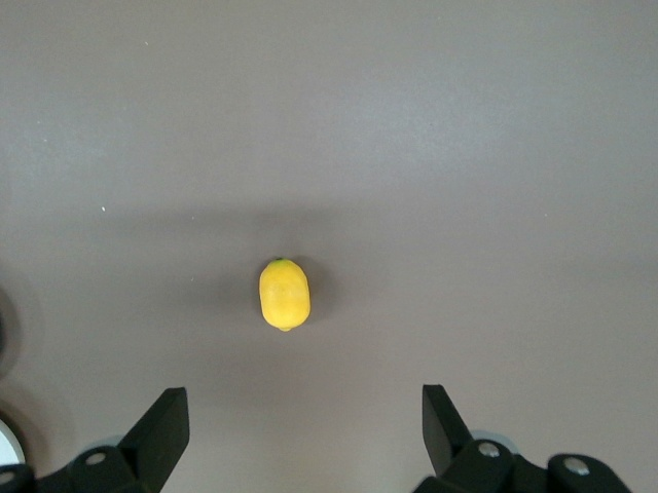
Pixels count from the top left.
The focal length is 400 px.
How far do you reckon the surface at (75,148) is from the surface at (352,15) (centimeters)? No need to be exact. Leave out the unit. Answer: 38
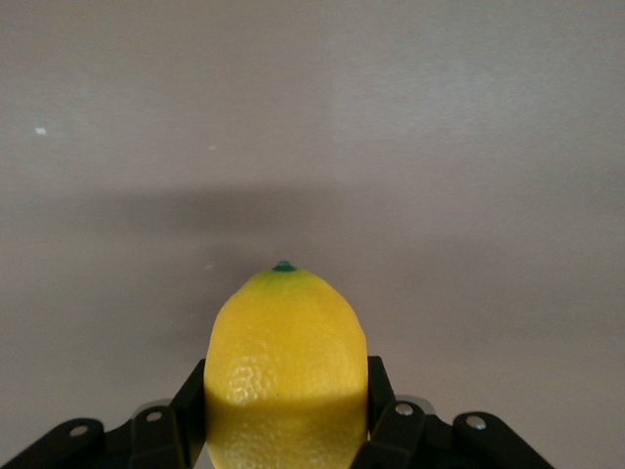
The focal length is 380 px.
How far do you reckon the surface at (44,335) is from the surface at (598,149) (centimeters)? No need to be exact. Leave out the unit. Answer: 41
